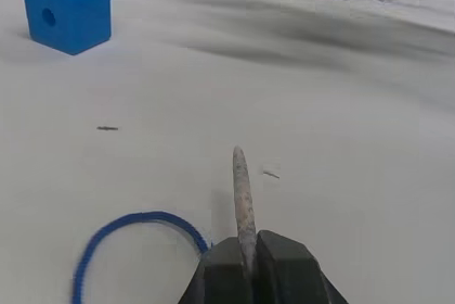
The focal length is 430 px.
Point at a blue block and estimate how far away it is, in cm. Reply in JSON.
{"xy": [67, 0], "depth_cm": 18.8}
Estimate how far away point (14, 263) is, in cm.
11.5
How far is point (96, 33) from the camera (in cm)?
21.3
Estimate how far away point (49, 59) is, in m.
0.205
